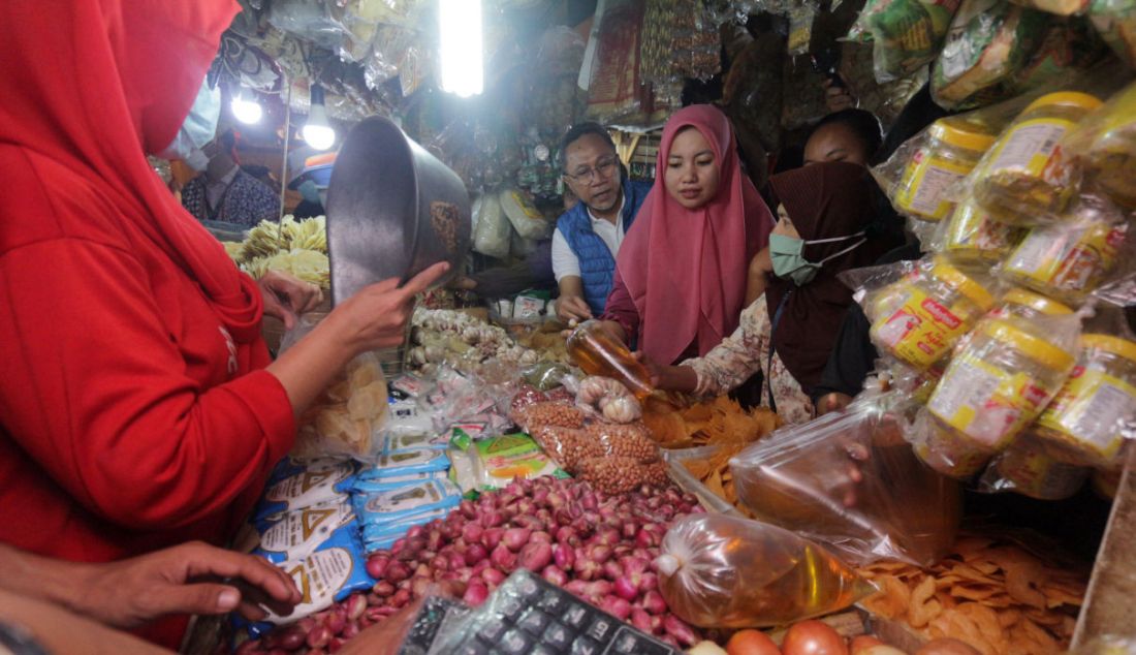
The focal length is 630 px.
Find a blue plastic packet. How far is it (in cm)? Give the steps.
Position in the image: (320, 579)
Opposite edges: (249, 632), (363, 549)
Apparent span = sqrt((363 - 249)^2 + (632 - 549)^2) = 141 px
True span ≈ 16.1 cm
Distance = focal length * true span / apparent span = 630 * 16.1 / 141 = 71.9 cm
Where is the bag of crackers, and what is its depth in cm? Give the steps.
Position in the image: (343, 408)
Opposite edges: (313, 320), (345, 455)
Apparent span = sqrt((345 - 313)^2 + (455 - 320)^2) = 139 px
True span ≈ 19.5 cm
Distance = focal length * true span / apparent span = 630 * 19.5 / 139 = 88.4 cm
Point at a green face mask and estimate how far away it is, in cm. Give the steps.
Position in the image: (797, 260)
Opposite edges: (772, 261), (865, 240)
Apparent span = sqrt((865 - 772)^2 + (261 - 240)^2) = 95 px
True span ≈ 18.1 cm
Distance = focal length * true span / apparent span = 630 * 18.1 / 95 = 120.0 cm
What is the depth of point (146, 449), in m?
0.558
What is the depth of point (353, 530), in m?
0.802
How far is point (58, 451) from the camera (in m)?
0.542
